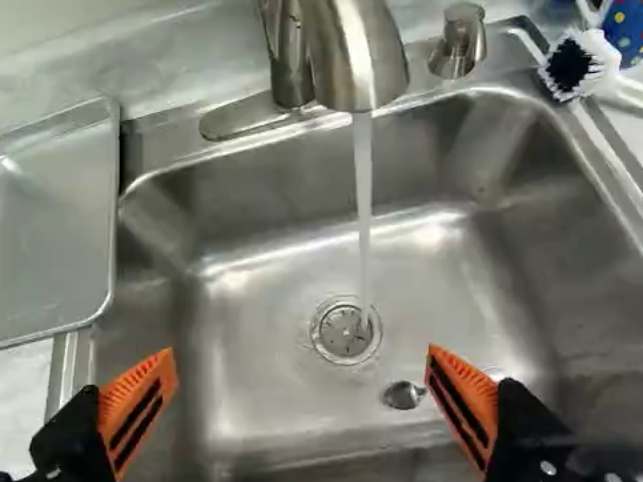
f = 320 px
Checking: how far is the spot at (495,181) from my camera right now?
18.5 inches

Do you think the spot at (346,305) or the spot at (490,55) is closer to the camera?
The spot at (490,55)

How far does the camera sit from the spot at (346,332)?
19.8 inches

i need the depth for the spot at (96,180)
15.6 inches

